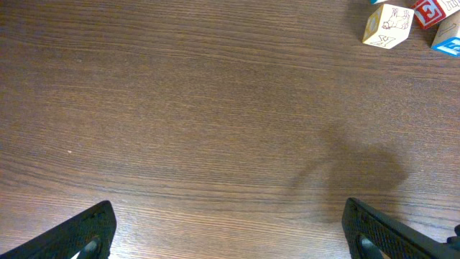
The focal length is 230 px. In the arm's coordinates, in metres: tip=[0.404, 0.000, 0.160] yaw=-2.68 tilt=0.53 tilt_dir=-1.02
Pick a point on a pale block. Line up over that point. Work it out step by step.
Pale block: at (387, 32)
Where the gripper would land: (238, 170)
Offset right in the image: about 0.150 m
Offset up in the image: about 0.143 m
Image right, in the arm's axes = (cos(yaw), sin(yaw)) = (cos(-2.68), sin(-2.68)) = (-0.895, -0.445)
Image up, in the arm's axes = (-sin(yaw), cos(yaw)) = (0.445, -0.895)
Move = offset right * image right + offset up * image up = 0.150 * (-0.895, -0.445) + 0.143 * (0.445, -0.895) = (-0.071, -0.195) m
New position = tip + move = (0.404, 0.000) + (-0.071, -0.195) = (0.333, -0.195) m
Distance to move = sqrt((-0.071)^2 + (-0.195)^2) = 0.208 m
Already lined up (within 0.02 m)? 0.208 >= 0.02, so no
